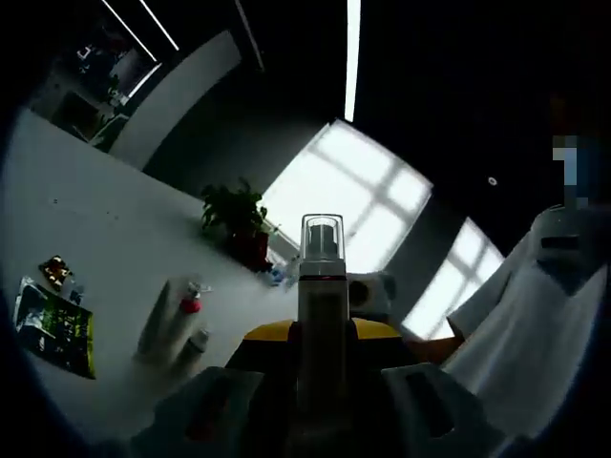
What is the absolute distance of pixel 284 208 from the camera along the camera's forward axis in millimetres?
2568

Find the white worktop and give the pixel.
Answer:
[86, 224]

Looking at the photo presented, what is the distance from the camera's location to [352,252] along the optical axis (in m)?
2.437

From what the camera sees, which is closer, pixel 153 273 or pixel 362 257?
pixel 153 273

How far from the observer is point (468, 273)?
2.178 m

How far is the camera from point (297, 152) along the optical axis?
2.588 m

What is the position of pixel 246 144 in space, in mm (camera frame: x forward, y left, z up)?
(2602, 891, 1199)

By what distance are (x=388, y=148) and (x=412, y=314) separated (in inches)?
89.24

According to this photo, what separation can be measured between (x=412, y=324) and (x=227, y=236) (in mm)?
2455

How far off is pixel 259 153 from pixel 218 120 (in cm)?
93.0

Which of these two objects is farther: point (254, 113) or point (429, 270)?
point (254, 113)

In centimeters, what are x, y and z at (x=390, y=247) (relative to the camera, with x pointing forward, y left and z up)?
(238.8, -101.8, -23.2)

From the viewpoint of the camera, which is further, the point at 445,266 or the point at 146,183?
the point at 445,266

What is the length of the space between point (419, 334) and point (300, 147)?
302.8cm

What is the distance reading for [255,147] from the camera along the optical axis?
102.34 inches

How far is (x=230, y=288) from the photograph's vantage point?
67.0 cm

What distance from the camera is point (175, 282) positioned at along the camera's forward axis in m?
0.196

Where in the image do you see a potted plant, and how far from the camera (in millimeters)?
(239, 221), 956 millimeters

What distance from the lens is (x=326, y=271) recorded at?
0.112m
